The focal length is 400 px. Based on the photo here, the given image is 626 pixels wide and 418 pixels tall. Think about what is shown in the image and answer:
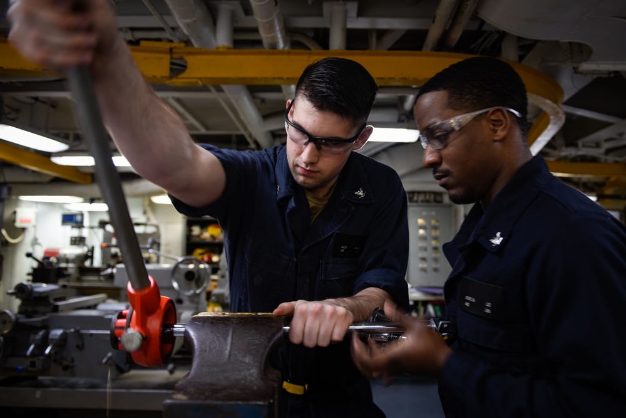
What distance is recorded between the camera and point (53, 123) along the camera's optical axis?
5.11m

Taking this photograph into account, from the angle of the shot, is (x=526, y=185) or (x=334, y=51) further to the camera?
(x=334, y=51)

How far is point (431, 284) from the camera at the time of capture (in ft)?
19.2

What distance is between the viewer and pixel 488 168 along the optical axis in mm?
1101

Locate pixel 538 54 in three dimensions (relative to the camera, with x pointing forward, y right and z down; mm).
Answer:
(2844, 1593, -1091)

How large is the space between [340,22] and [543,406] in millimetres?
2430

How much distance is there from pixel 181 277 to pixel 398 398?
2483 millimetres

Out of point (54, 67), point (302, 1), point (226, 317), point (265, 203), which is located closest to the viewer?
point (54, 67)

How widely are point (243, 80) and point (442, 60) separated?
128 centimetres

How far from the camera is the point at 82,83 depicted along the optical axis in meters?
0.48

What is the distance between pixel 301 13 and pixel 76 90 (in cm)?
252

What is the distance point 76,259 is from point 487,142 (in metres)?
7.59

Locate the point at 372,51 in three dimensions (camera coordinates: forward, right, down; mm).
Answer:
(2564, 377, -1004)

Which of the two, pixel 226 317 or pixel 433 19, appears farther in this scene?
pixel 433 19

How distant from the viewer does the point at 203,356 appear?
75cm

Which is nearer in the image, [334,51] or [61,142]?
[334,51]

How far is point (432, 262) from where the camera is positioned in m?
5.87

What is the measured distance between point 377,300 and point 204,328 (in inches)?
21.3

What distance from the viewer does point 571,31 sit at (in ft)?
6.77

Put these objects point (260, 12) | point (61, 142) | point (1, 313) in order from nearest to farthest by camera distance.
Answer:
point (260, 12)
point (1, 313)
point (61, 142)

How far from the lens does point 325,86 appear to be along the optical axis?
120 cm

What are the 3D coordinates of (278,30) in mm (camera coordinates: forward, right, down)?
(2432, -206, -1077)

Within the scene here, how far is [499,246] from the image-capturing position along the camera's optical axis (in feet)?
3.15
